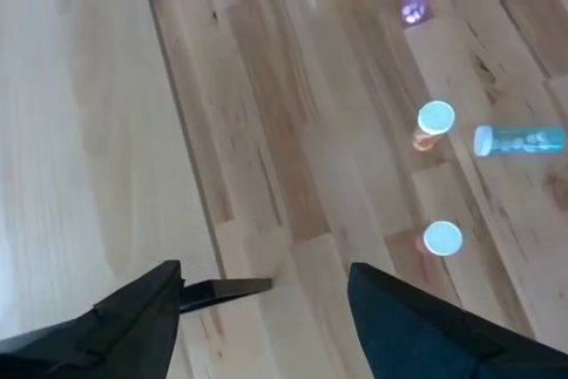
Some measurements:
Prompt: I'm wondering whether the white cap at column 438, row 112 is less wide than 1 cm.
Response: No.

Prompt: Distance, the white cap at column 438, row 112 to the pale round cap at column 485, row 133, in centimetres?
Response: 6.1 cm.

